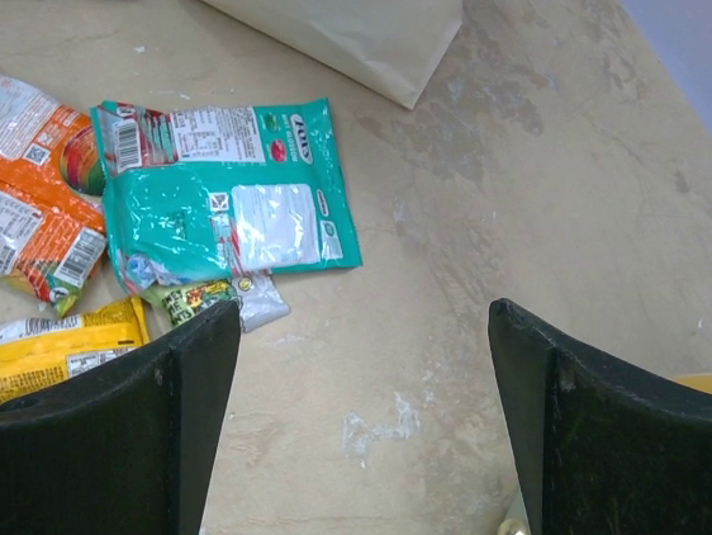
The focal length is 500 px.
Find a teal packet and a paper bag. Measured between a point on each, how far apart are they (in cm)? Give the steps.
Teal packet: at (219, 193), depth ≈ 33.7 cm
Paper bag: at (374, 12), depth ≈ 34.7 cm
Gap across the image ≈ 16.6 cm
Depth gap = 34.7 - 33.7 = 1.0 cm
Total distance = sqrt(gap across the image^2 + depth gap^2) = sqrt(16.6^2 + 1.0^2) = 16.6 cm
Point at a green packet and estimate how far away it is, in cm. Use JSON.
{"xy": [255, 294], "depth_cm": 35.2}
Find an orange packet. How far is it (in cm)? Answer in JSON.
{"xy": [24, 230], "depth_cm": 30.4}
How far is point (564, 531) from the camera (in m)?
0.095
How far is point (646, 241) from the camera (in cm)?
44.7
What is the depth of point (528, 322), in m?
0.119
